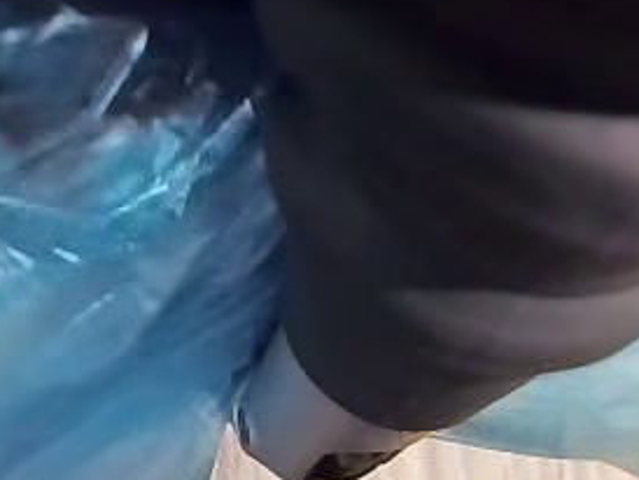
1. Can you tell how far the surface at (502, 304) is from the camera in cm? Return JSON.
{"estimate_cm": 8.5}
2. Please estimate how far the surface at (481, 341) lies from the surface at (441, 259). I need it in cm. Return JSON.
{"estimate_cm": 1.4}
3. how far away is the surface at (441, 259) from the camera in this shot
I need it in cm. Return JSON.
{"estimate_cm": 8.0}
